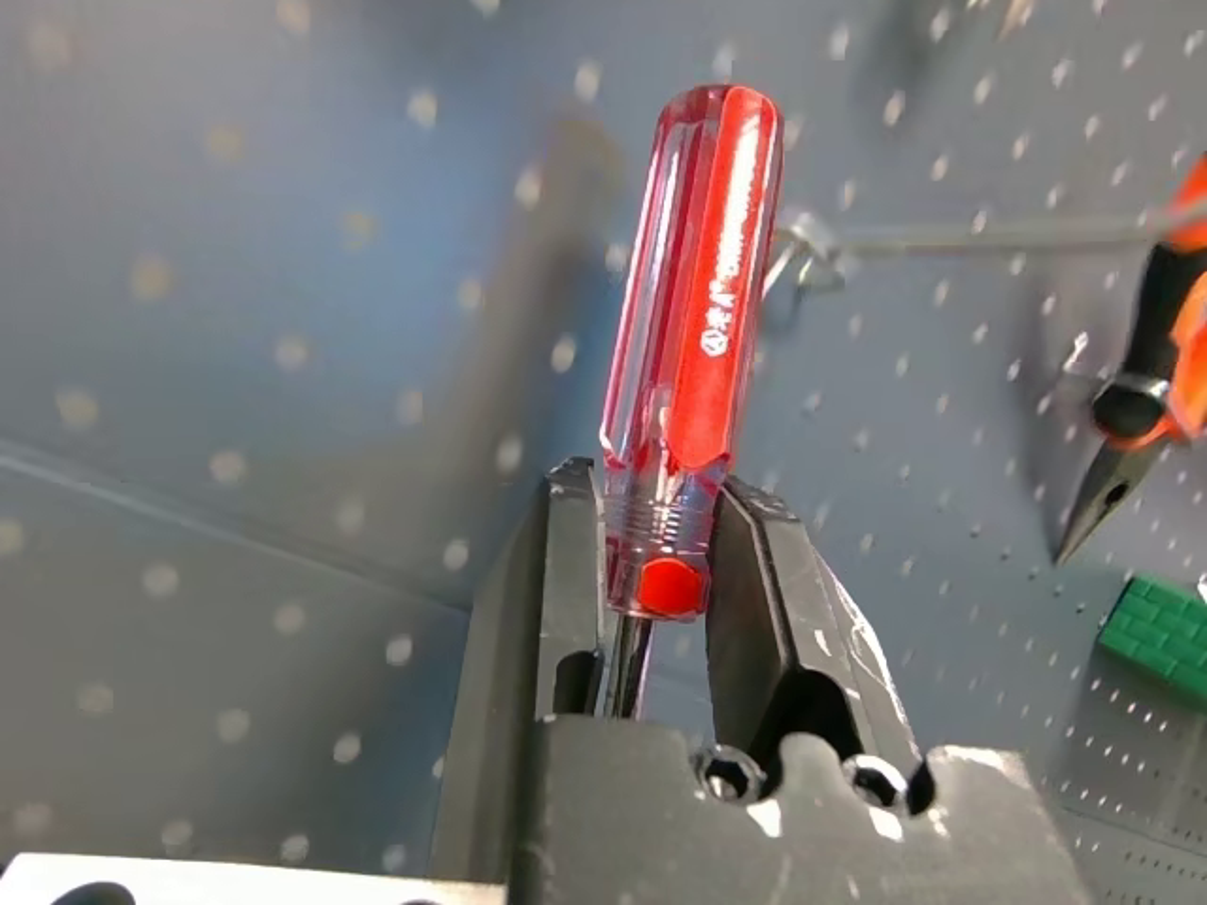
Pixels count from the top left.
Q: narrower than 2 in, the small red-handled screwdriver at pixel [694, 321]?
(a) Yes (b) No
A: a
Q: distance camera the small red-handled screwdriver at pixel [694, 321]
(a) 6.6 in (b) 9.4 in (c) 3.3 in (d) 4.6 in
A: a
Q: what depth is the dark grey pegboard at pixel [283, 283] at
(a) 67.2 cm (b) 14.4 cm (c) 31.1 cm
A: b
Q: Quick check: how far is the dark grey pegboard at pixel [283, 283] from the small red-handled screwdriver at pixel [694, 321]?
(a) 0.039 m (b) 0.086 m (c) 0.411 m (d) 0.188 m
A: b
